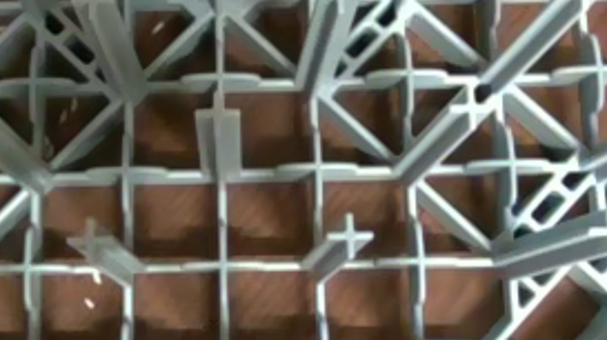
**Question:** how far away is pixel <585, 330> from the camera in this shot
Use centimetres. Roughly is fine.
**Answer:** Its depth is about 30 centimetres.

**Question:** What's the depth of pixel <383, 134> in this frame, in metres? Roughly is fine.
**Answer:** It's about 0.31 metres away.

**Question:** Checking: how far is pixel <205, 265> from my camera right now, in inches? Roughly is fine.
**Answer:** About 11 inches from the camera.

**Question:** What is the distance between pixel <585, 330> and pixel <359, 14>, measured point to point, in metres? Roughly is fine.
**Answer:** 0.16 metres or so.

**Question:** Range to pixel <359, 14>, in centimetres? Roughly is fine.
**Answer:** I'd say 31 centimetres.

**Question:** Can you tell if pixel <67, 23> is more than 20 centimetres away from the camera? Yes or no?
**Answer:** Yes.

